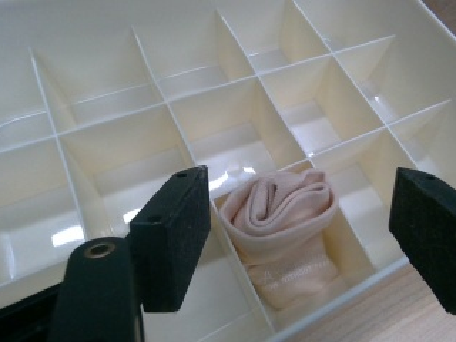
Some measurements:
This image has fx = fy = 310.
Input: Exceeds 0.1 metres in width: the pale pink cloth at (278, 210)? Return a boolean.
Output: False
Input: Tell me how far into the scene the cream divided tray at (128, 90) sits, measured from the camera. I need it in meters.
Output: About 0.227 metres.
